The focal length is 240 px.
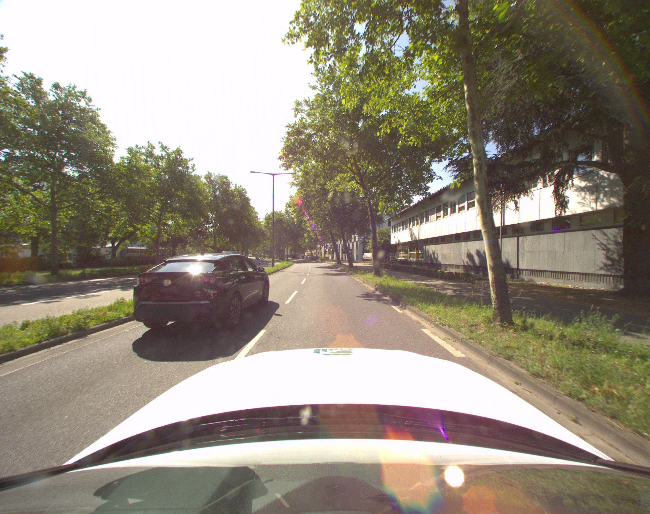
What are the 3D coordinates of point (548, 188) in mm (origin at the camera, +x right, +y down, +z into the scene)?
(8068, -2432, 8621)

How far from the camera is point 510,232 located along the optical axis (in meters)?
17.4

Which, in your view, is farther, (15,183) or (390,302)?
(15,183)

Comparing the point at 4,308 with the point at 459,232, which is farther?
the point at 459,232

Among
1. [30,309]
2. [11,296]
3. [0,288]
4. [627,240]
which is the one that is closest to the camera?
[30,309]

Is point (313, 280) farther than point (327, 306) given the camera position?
Yes

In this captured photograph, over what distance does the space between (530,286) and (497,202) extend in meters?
5.10

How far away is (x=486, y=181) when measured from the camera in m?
4.85

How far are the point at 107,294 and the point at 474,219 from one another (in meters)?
24.8

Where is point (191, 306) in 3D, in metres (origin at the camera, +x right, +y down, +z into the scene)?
(-2.24, 0.83, 4.15)

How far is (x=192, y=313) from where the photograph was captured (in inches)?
159

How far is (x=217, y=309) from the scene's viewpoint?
183 inches

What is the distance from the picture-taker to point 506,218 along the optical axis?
17.1 meters

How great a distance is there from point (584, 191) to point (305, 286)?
48.5ft

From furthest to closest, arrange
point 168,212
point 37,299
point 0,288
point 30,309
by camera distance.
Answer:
point 168,212, point 0,288, point 37,299, point 30,309

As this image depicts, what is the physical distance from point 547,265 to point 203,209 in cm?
3141

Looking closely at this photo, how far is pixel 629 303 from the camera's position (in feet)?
24.9

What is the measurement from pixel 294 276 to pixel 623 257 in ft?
54.9

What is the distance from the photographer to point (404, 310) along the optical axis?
7059mm

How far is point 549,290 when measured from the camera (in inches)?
410

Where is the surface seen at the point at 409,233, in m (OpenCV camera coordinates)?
(12.77, -3.55, 36.52)

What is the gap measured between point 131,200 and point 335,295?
18.6 metres

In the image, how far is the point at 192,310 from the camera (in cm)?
409
